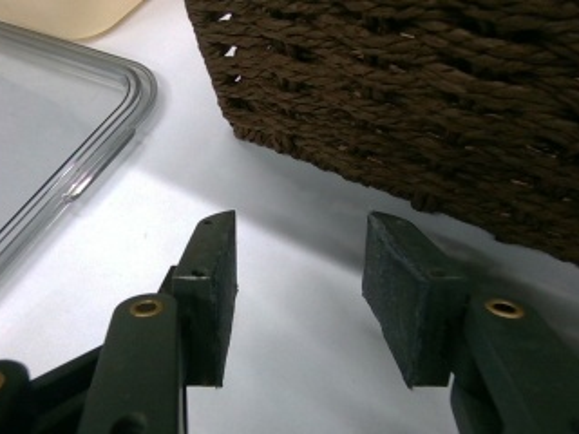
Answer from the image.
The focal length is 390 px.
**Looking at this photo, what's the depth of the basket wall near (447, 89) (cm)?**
10 cm or so.

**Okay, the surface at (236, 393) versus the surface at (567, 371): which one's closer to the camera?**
That would be the surface at (567, 371).

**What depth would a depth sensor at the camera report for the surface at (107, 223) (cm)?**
I'd say 15 cm.

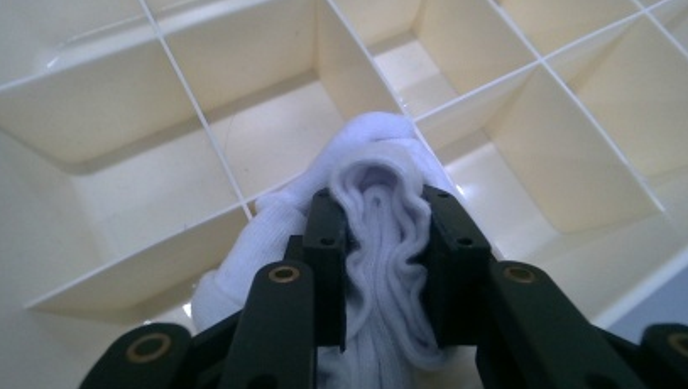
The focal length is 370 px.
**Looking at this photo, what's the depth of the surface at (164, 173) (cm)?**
15 cm or so.

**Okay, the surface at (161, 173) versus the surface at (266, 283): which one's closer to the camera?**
That would be the surface at (266, 283).

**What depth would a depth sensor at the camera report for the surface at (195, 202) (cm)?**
I'd say 15 cm.

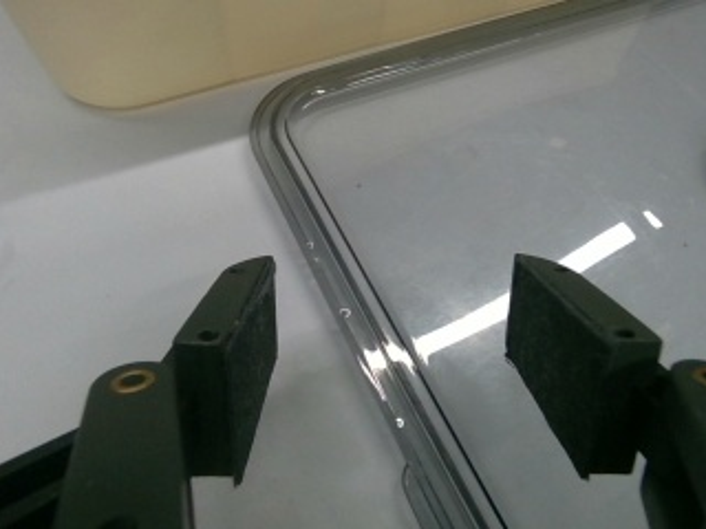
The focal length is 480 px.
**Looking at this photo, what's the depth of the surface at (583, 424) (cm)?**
7 cm or so.

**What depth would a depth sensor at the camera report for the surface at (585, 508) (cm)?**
I'd say 11 cm.

